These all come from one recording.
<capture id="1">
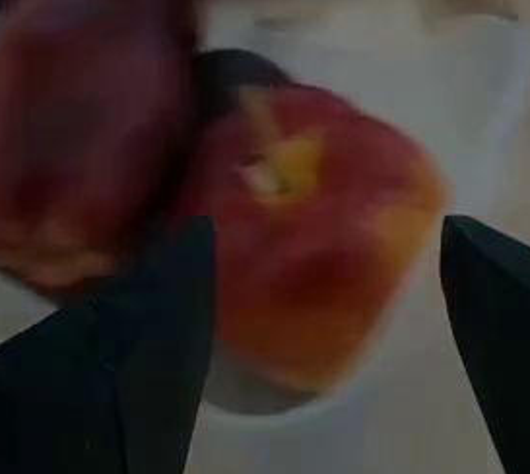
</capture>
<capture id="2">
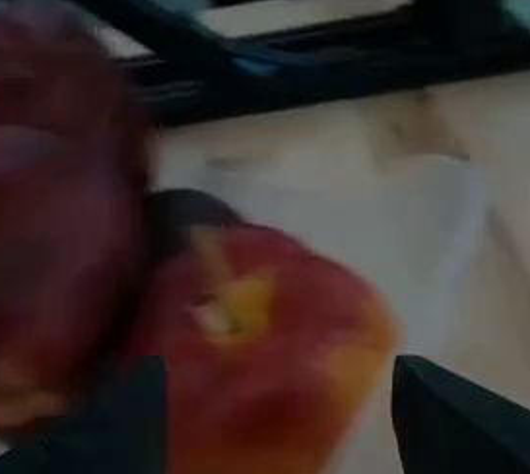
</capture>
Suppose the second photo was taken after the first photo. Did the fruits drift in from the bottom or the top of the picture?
the top
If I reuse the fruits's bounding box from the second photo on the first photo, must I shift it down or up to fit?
up
